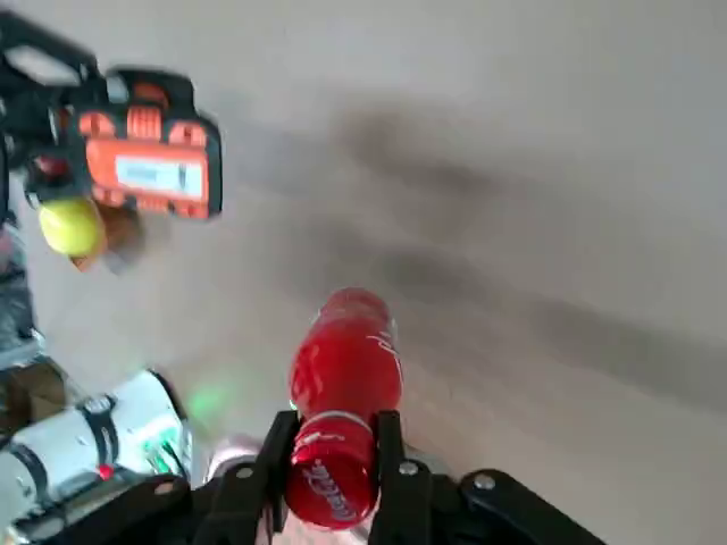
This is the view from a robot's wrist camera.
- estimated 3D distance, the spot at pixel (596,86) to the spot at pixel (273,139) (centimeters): 36.3
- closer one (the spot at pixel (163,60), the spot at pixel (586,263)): spot at pixel (586,263)
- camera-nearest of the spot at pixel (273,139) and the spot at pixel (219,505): spot at pixel (219,505)
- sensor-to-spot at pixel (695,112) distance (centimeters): 31.9
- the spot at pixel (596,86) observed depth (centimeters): 34.9
